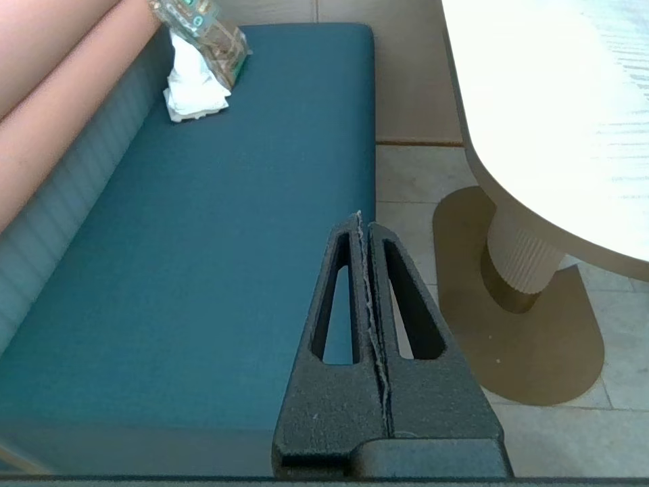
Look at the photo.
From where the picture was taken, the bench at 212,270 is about 28.0 inches away.
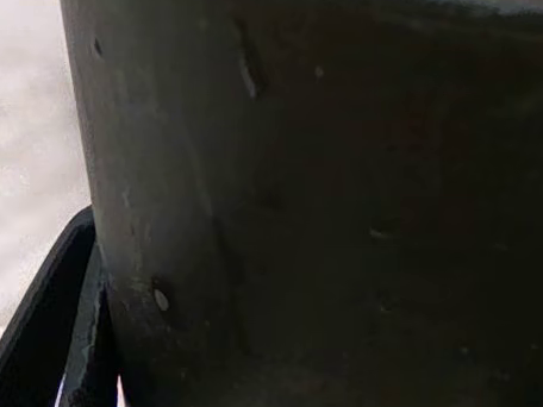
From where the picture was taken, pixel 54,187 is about 12.6 inches away.
